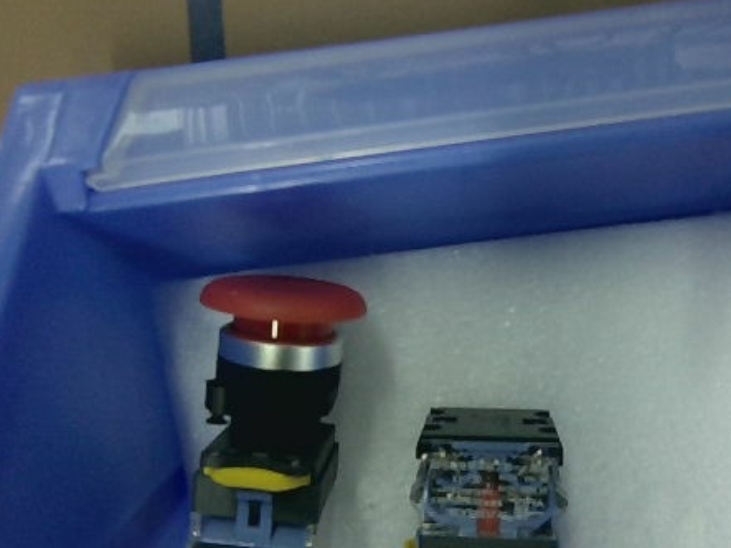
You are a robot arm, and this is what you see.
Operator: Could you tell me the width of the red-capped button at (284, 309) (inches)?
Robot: about 0.6 in
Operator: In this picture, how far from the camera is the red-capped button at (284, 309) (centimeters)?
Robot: about 17.4 cm
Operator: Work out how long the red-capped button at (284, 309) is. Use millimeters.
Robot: about 38 mm
